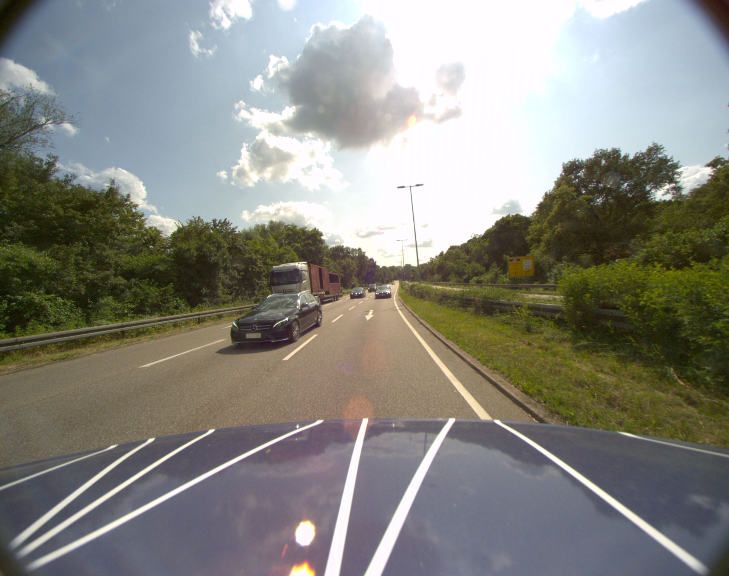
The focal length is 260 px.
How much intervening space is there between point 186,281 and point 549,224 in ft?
124

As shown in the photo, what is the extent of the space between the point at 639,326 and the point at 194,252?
20.7 m

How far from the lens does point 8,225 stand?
483 inches

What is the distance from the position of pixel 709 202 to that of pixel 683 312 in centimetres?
4450

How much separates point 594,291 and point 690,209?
5247 centimetres

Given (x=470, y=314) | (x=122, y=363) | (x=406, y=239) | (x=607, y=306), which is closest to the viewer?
(x=607, y=306)

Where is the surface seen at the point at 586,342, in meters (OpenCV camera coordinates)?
(4.00, 0.94, 4.63)

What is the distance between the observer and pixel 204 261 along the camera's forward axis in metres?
17.9

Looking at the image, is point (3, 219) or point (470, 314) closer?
point (470, 314)

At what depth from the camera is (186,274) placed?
17313 mm

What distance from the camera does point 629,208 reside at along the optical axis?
106 feet

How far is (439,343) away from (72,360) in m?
10.7

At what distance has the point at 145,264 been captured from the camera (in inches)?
656

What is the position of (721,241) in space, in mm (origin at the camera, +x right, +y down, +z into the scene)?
(20279, -2819, 14591)

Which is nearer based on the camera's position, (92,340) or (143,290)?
(92,340)

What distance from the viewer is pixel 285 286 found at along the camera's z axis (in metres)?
19.5

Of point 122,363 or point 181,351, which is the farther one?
point 181,351

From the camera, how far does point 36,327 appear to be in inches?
380

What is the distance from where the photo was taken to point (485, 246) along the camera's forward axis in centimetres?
6867

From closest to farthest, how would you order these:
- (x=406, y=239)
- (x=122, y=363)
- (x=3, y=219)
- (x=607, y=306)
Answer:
(x=607, y=306), (x=122, y=363), (x=3, y=219), (x=406, y=239)

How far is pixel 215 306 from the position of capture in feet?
64.2

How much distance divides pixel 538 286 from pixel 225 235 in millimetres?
28366

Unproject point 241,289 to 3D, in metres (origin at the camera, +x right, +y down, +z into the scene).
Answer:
(-11.48, -0.12, 23.56)
